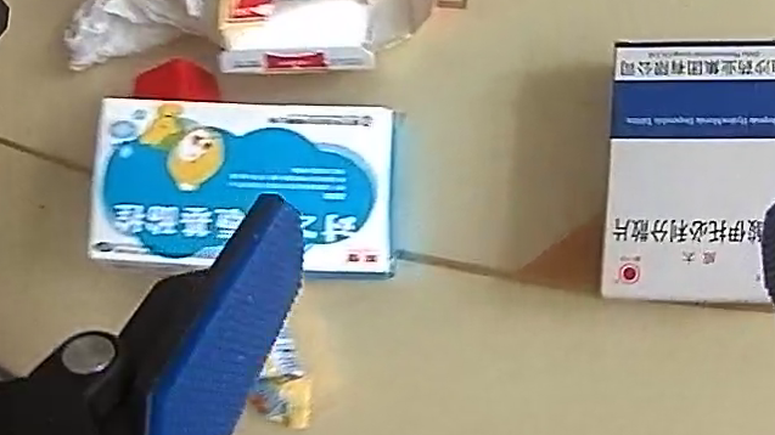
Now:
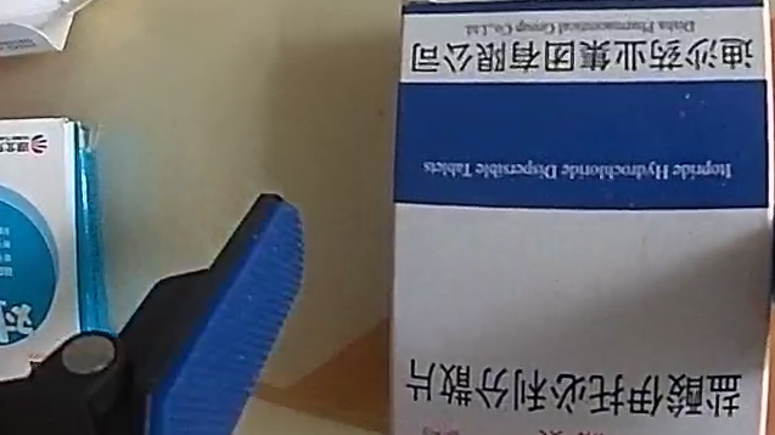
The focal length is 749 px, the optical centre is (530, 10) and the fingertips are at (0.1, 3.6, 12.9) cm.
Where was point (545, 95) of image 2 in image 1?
[690, 85]
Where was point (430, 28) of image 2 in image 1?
[629, 54]
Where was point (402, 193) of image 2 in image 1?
[615, 133]
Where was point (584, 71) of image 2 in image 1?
[708, 74]
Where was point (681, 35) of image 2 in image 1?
[752, 59]
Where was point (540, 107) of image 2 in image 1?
[687, 91]
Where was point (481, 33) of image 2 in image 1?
[656, 56]
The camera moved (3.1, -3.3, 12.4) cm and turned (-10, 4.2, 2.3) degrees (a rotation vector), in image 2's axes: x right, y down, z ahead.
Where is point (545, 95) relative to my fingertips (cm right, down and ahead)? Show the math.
Match in image 1: (690, 85)
Lens distortion: small
With the camera's turn undone = (690, 85) rotated by (10, -4.2, -2.3) degrees = (633, -52)
Shift in y = -52 - 95 = -147 px
Pixels from centre = -52 - 10 = -62 px
Depth = (focal length * move down - pixels from centre * move ahead) / shift = (749 * (-3.3) - (-62) * 12.4) / (-147) = (-2471.7 - (-768.8)) / (-147) = -1702.9 / (-147) = 11.6 cm
Right of the camera = (x - centre x) * depth / focal length = (545 - 530) * 11.6 / 749 = 0.2 cm
Down from the camera = (y - centre y) * depth / focal length = (95 - 10) * 11.6 / 749 = 1.3 cm
Offset = (right, down, depth) - fingertips = (0.2, 1.3, 11.6) - (0.1, 3.6, 12.9) = (0.1, -2.3, -1.3) cm
Would the fingertips close on that exact spot? no
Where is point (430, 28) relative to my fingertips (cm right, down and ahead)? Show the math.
Match in image 1: (629, 54)
Lens distortion: small
With the camera's turn undone = (629, 54) rotated by (10, -4.2, -2.3) degrees = (573, -80)
Shift in x = 573 - 430 = 143 px
Pixels from centre = 573 - 530 = 43 px
Depth = (focal length * move right - pixels from centre * move ahead) / shift = (749 * 3.1 - 43 * 12.4) / 143 = (2321.9 - 533.2) / 143 = 1788.7 / 143 = 12.5 cm
Right of the camera = (x - centre x) * depth / focal length = (430 - 530) * 12.5 / 749 = -1.7 cm
Down from the camera = (y - centre y) * depth / focal length = (28 - 10) * 12.5 / 749 = 0.3 cm
Offset = (right, down, depth) - fingertips = (-1.7, 0.3, 12.5) - (0.1, 3.6, 12.9) = (-1.8, -3.3, -0.4) cm
Would the fingertips close on that exact spot? no
